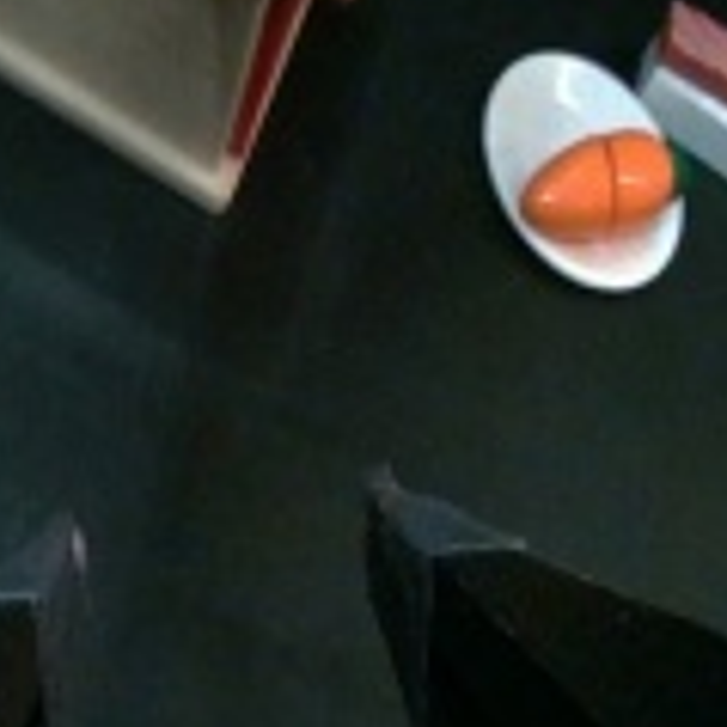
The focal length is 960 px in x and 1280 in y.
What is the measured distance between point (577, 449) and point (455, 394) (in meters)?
0.05

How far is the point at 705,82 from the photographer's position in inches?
19.07

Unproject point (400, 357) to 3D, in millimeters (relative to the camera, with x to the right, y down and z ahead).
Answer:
(14, -2, 395)

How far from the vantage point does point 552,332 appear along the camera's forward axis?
42.4 centimetres

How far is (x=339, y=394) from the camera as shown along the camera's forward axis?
0.38 meters

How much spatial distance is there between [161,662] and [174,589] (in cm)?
2.0

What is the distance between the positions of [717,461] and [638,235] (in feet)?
0.28

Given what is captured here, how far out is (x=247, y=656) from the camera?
330 millimetres

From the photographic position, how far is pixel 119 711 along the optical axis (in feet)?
1.01

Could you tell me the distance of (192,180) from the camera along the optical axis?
385mm

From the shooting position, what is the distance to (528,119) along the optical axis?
46.2cm

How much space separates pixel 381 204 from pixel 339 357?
0.207 feet

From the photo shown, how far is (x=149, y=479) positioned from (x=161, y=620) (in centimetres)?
4.0

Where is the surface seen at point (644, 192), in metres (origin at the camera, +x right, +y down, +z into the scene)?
(0.119, -0.055, 0.439)

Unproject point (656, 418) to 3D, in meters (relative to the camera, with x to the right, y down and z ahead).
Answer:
(0.120, 0.018, 0.422)

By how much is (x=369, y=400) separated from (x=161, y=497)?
9.0 centimetres

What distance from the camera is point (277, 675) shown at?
331mm

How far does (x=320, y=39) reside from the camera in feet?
1.47
